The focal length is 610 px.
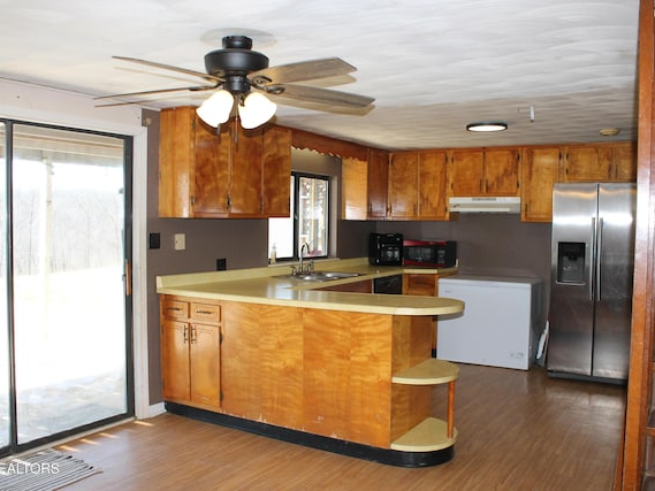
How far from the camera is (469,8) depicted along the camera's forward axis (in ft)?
7.16

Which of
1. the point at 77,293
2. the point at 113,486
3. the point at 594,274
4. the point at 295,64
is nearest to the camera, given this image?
the point at 295,64

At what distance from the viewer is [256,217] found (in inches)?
182

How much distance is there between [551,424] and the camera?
415cm

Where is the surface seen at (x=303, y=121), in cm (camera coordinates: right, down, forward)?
(-19, -96, 466)

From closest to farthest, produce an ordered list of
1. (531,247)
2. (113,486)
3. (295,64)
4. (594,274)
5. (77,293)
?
(295,64) → (113,486) → (77,293) → (594,274) → (531,247)

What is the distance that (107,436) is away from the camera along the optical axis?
3.86 metres

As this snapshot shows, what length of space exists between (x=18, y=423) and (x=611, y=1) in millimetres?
3679

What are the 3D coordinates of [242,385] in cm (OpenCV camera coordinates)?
(-56, 92, 396)

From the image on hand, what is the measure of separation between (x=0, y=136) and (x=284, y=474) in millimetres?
2465

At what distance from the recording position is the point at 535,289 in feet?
19.3

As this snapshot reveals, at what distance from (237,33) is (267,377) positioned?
7.22ft

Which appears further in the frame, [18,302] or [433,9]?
[18,302]

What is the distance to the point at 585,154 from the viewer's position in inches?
223

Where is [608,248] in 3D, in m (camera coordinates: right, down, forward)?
(2.39, 0.03, 5.18)

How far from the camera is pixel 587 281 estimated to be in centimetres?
527

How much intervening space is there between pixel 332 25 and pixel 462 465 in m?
2.50

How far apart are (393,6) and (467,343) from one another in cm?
428

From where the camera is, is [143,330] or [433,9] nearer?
[433,9]

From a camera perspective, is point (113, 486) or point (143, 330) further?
point (143, 330)

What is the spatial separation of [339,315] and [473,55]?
1.62m

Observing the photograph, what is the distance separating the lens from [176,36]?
253 centimetres

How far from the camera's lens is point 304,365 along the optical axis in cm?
371
